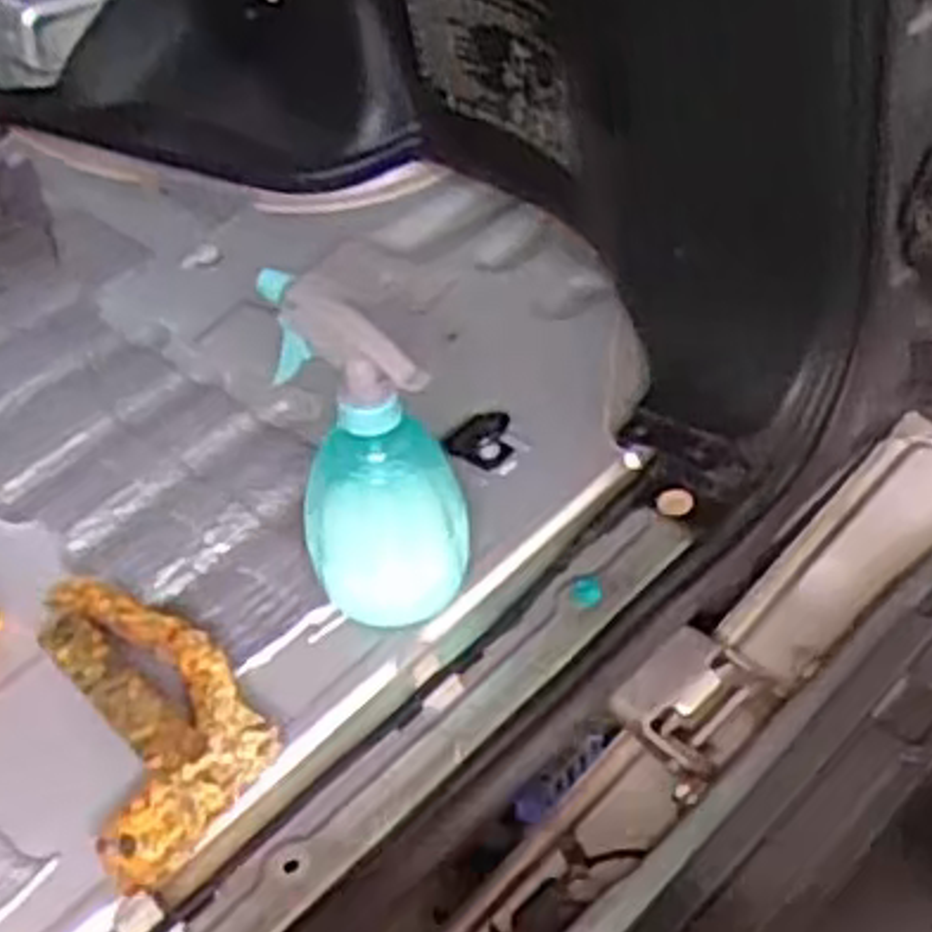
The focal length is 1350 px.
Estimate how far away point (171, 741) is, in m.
0.688
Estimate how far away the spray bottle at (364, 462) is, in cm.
69.9
